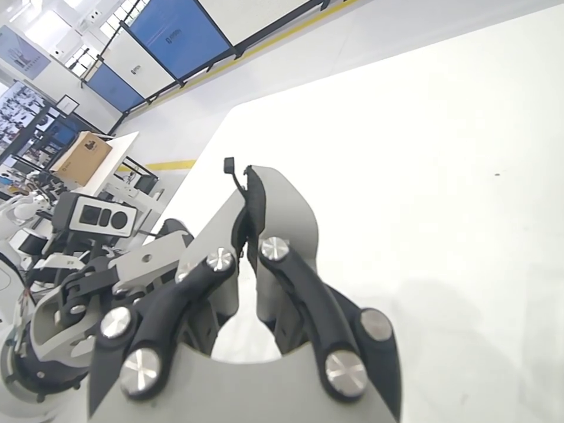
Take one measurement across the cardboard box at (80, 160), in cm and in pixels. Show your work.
Actual size: about 31.4 cm
Endpoints: (64, 181), (99, 137)
Size in the image = sqrt((99 - 64)^2 + (181 - 137)^2) = 56 px
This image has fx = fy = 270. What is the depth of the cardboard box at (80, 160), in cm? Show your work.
Depth = focal length * actual size / size in the image = 270 * 31.4 / 56 = 151.4 cm
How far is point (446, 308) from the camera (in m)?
0.209
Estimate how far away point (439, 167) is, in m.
0.272
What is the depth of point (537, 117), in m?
0.240
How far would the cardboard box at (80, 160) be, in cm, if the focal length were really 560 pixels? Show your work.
Depth = focal length * actual size / size in the image = 560 * 31.4 / 56 = 314.0 cm
